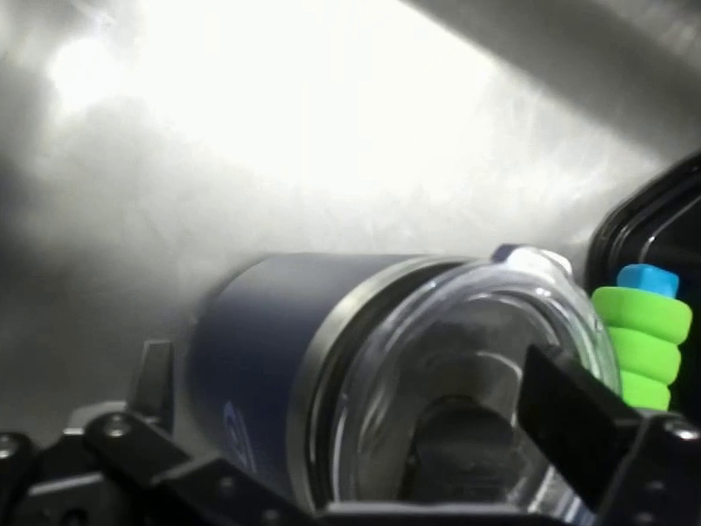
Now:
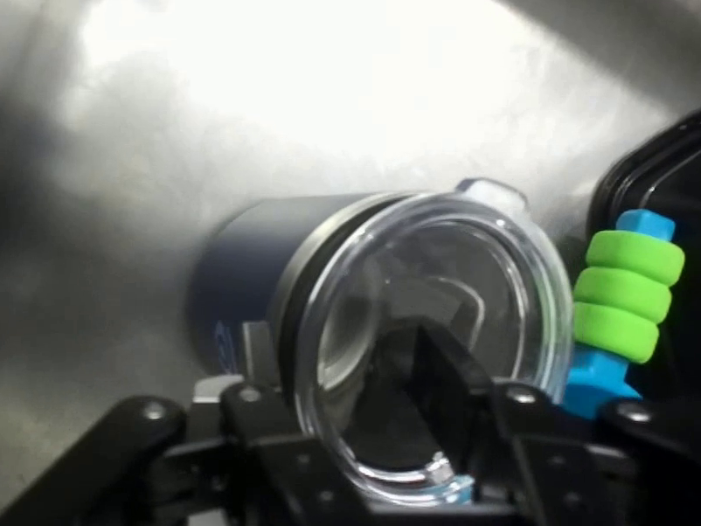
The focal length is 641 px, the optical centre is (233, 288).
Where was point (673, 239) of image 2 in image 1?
[678, 295]
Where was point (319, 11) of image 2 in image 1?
[296, 69]
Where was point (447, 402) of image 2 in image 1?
on the gripper
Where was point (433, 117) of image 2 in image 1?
[420, 174]
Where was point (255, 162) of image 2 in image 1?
[234, 230]
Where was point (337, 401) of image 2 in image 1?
hidden
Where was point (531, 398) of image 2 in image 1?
on the gripper
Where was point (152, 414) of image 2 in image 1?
on the gripper
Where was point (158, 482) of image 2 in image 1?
on the gripper
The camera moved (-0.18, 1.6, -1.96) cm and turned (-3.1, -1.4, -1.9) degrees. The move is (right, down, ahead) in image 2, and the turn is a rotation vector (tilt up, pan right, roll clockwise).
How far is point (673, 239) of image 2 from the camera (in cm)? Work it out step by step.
Same point in image 1: (678, 295)
Lens distortion: small
Without the rotation = (678, 295) rotated by (3.1, 1.4, 1.9) degrees = (702, 275)
Parallax in y = 275 - 239 = 36 px
Pixels from centre = 275 - 288 = -13 px
Depth = (focal length * move down - pixels from centre * move ahead) / parallax = (641 * 1.6 - (-13) * (-1.96)) / 36 = (1025.6 - 25.48) / 36 = 1000.12 / 36 = 27.8 cm
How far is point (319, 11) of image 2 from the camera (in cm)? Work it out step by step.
Same point in image 1: (296, 69)
Lens distortion: small
Without the rotation = (296, 69) rotated by (3.1, 1.4, 1.9) degrees = (321, 31)
Parallax in y = 31 - 11 = 20 px
Pixels from centre = 31 - 288 = -257 px
Depth = (focal length * move down - pixels from centre * move ahead) / parallax = (641 * 1.6 - (-257) * (-1.96)) / 20 = (1025.6 - 503.72) / 20 = 521.88 / 20 = 26.1 cm
